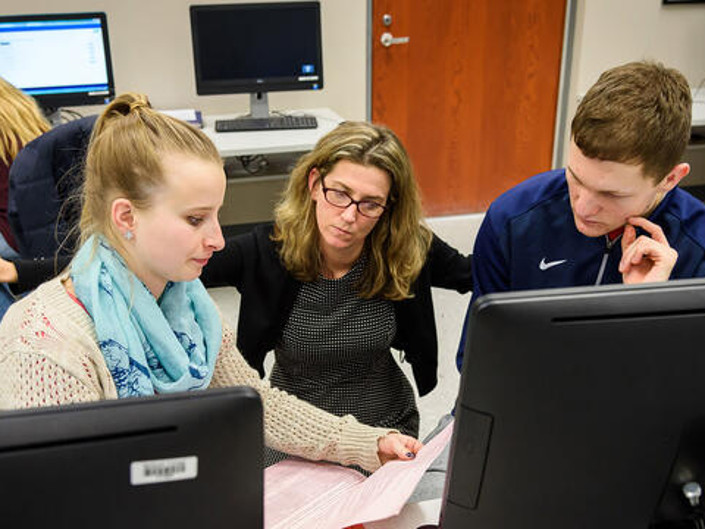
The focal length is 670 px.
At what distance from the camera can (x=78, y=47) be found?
9.60ft

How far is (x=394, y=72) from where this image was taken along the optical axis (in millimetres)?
3697

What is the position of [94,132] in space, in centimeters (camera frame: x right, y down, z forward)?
(-41, -21, 105)

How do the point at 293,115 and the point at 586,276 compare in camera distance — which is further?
the point at 293,115

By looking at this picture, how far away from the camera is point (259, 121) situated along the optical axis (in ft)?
10.0

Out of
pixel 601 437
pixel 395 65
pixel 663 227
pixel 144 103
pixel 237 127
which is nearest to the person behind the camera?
pixel 601 437

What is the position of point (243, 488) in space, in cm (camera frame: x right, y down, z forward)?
(-9, 18, 55)

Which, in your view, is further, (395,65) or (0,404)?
(395,65)

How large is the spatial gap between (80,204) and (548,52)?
3305 mm

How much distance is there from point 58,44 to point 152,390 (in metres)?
2.43

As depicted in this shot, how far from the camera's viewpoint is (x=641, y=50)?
389cm

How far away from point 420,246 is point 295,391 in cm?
42

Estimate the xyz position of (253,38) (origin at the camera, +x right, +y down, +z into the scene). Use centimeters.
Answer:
(-45, -103, 303)

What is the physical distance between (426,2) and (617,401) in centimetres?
337

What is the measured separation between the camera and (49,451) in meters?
0.47

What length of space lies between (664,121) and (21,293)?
3.85 feet

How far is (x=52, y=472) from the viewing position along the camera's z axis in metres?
0.47

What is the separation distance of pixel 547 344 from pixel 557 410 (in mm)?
68

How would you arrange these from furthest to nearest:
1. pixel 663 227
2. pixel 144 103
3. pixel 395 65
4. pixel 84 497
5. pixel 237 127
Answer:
pixel 395 65 → pixel 237 127 → pixel 663 227 → pixel 144 103 → pixel 84 497

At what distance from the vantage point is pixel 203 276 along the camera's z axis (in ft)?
4.63

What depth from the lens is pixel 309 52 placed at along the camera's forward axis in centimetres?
311

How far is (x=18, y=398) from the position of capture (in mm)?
837
